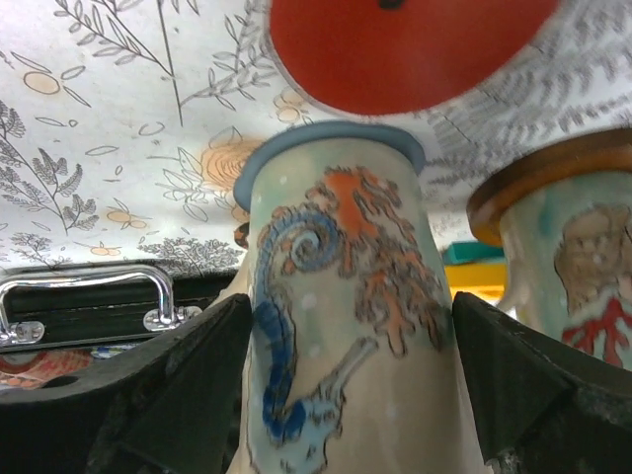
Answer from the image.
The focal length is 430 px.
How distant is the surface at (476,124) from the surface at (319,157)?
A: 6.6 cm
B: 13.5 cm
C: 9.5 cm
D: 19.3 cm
A
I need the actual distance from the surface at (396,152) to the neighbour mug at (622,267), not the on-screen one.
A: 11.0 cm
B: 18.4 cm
A
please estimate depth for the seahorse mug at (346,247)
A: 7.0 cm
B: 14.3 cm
B
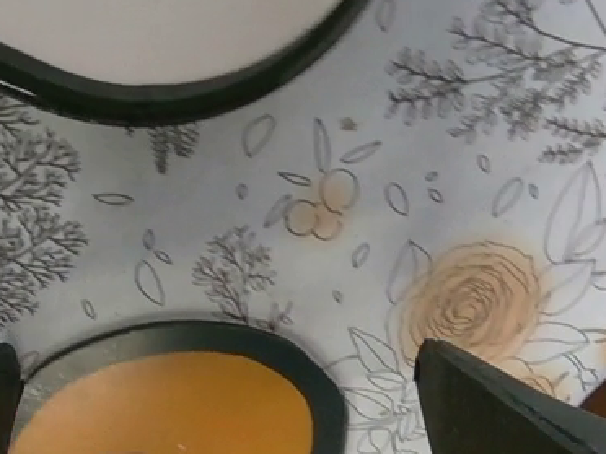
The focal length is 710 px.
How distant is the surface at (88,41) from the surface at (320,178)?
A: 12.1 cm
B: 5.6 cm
B
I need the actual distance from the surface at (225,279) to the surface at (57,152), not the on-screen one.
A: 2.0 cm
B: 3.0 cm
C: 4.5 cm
C
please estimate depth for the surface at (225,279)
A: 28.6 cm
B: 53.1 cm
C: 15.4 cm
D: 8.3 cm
C
